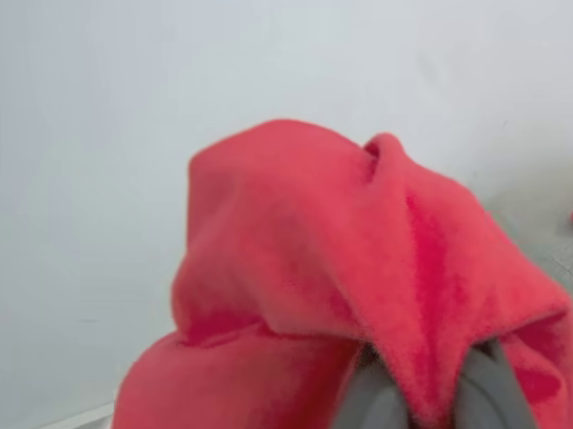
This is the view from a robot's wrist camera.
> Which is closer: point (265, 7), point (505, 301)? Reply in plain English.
It looks like point (505, 301) is nearer.
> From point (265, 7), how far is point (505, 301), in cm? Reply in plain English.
Somewhere around 41.5 cm.
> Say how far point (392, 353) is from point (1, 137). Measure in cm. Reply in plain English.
Around 41.7 cm, point to point.
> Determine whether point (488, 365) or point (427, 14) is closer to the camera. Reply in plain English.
Point (488, 365) is nearer.
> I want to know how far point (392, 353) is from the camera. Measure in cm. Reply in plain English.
Approximately 7.7 cm.
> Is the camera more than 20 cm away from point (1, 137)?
yep
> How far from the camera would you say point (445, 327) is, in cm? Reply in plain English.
About 8.0 cm from the camera.
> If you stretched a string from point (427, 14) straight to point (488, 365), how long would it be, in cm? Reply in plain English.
They're about 50.9 cm apart.
